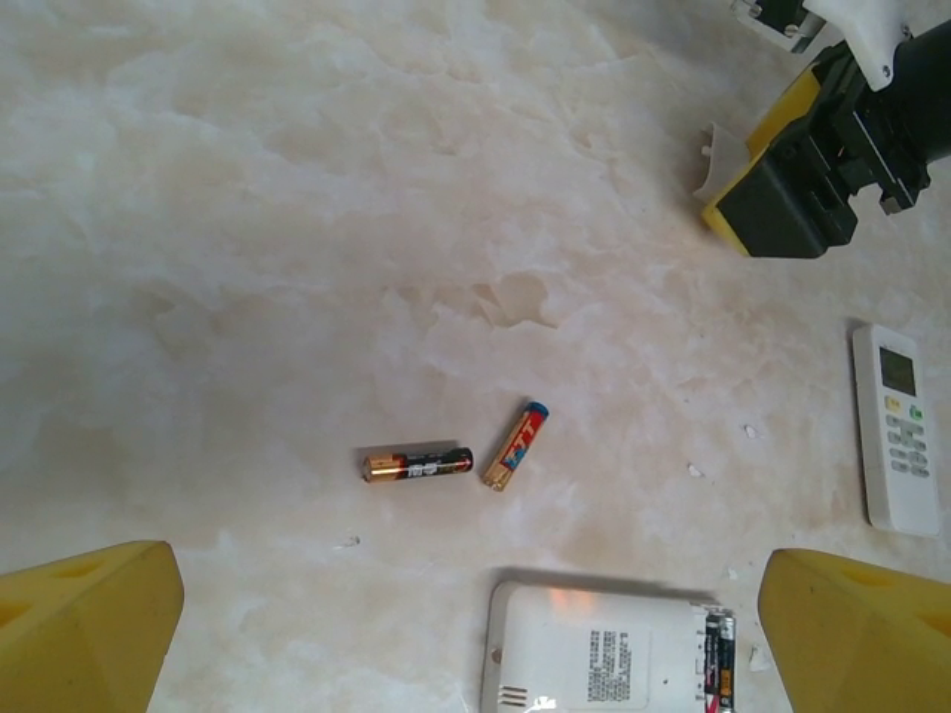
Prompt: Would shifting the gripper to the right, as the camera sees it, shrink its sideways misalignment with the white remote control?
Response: yes

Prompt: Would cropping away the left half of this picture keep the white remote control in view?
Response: yes

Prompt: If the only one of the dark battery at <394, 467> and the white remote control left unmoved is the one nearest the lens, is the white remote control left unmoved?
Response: no

